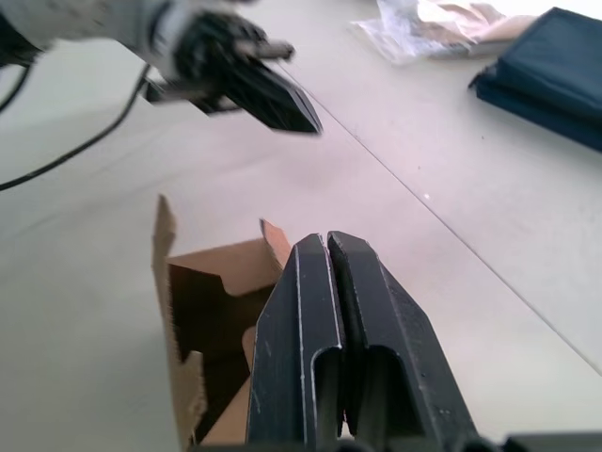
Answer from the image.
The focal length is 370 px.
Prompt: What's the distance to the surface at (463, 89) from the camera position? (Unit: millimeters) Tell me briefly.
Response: That's 460mm.

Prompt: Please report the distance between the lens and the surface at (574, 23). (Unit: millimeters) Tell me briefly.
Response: That's 450mm.

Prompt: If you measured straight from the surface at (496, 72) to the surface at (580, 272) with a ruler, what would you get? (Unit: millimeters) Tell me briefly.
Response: They're about 255mm apart.

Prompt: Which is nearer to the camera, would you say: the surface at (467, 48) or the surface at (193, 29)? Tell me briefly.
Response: The nearer one is the surface at (193, 29).

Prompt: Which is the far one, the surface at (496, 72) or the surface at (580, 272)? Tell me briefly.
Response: The surface at (496, 72) lies farther out.

